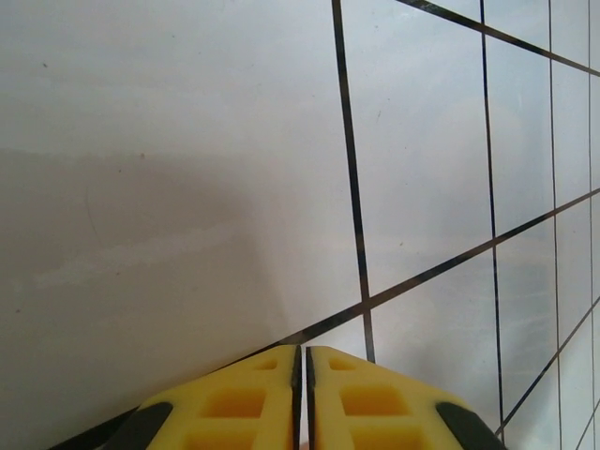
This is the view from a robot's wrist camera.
- camera-to-point column 91, row 415 distance (cm): 6.7
- farther from camera (point column 370, row 349 vs point column 82, row 143): point column 370, row 349
- measured depth of point column 49, row 213 (cm): 6.2
- point column 234, row 143 depth (cm): 8.6
- distance from camera to point column 22, row 308 (cm): 6.0
- camera-to-point column 75, row 230 distance (cm): 6.5
